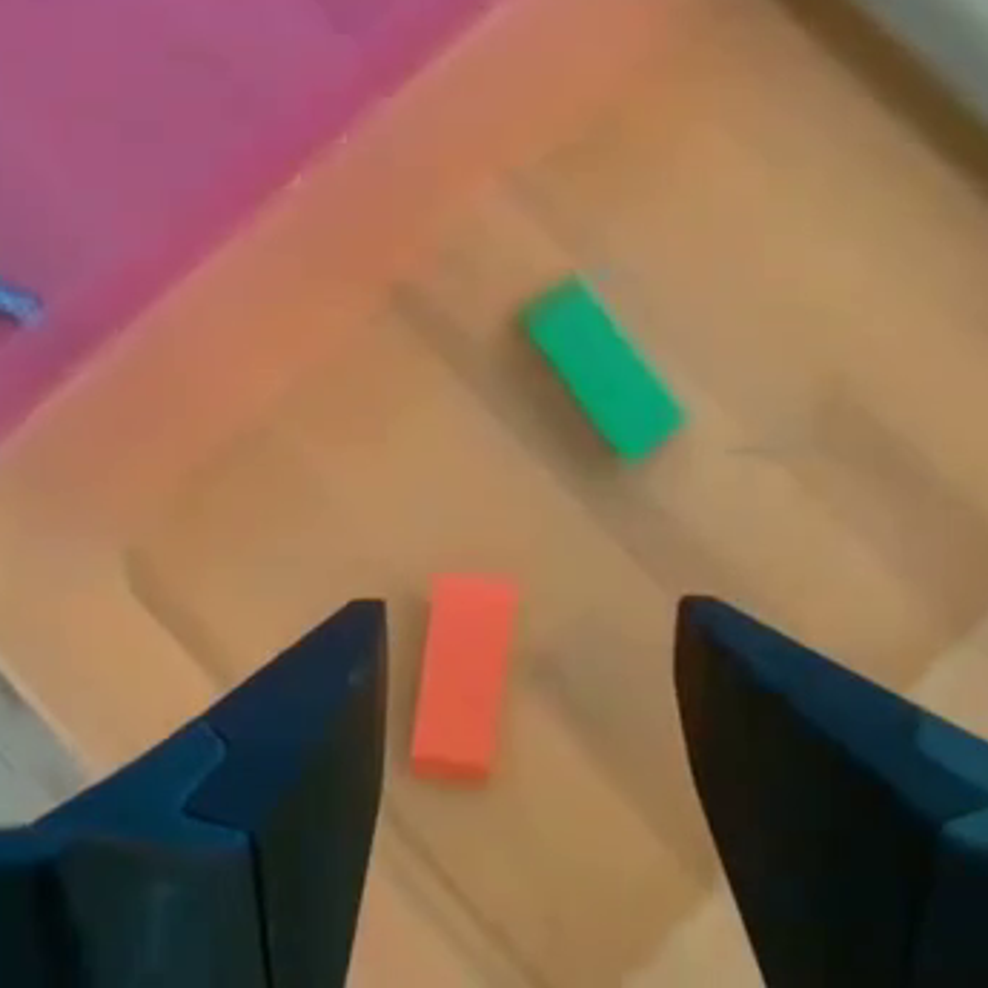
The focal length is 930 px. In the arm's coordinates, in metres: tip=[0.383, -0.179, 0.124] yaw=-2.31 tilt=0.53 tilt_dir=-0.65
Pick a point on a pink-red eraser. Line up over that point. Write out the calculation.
Pink-red eraser: pixel (462, 674)
Going straight down, the gripper lands at: (520, 638)
Gap right in the image ≈ -0.015 m
Gap up in the image ≈ -0.008 m
Image right, in the arm's axes = (cos(yaw), sin(yaw)) = (cos(-2.31), sin(-2.31)) = (-0.674, -0.739)
Image up, in the arm's axes = (-sin(yaw), cos(yaw)) = (0.739, -0.674)
Move = gap right · image right + gap up · image up = -0.015 · (-0.674, -0.739) + (-0.008) · (0.739, -0.674) = (0.004, 0.016) m
Target = tip + move = (0.383, -0.179) + (0.004, 0.016) = (0.387, -0.163) m
Length of the move = √(0.004² + 0.016²) = 0.016 m
Lined up before the move (within 0.02 m)? 0.016 < 0.02, so yes
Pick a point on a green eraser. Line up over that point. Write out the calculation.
Green eraser: pixel (605, 367)
Going straight down, the gripper lands at: (520, 638)
Gap right in the image ≈ 0.022 m
Gap up in the image ≈ 0.068 m
Image right, in the arm's axes = (cos(yaw), sin(yaw)) = (cos(-2.31), sin(-2.31)) = (-0.674, -0.739)
Image up, in the arm's axes = (-sin(yaw), cos(yaw)) = (0.739, -0.674)
Move = gap right · image right + gap up · image up = 0.022 · (-0.674, -0.739) + 0.068 · (0.739, -0.674) = (0.035, -0.062) m
Target = tip + move = (0.383, -0.179) + (0.035, -0.062) = (0.418, -0.241) m
Length of the move = √(0.035² + (-0.062)²) = 0.071 m
Lined up before the move (within 0.02 m)? 0.071 ≥ 0.02, so no
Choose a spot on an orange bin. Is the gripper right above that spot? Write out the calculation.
Orange bin: pixel (869, 505)
Going straight down, the gripper lands at: (520, 638)
Gap right in the image ≈ 0.090 m
Gap up in the image ≈ 0.035 m
Image right, in the arm's axes = (cos(yaw), sin(yaw)) = (cos(-2.31), sin(-2.31)) = (-0.674, -0.739)
Image up, in the arm's axes = (-sin(yaw), cos(yaw)) = (0.739, -0.674)
Move = gap right · image right + gap up · image up = 0.090 · (-0.674, -0.739) + 0.035 · (0.739, -0.674) = (-0.035, -0.090) m
Target = tip + move = (0.383, -0.179) + (-0.035, -0.090) = (0.348, -0.269) m
Length of the move = √((-0.035)² + (-0.090)²) = 0.097 m
Lined up (within 0.02 m)? 0.097 ≥ 0.02, so no
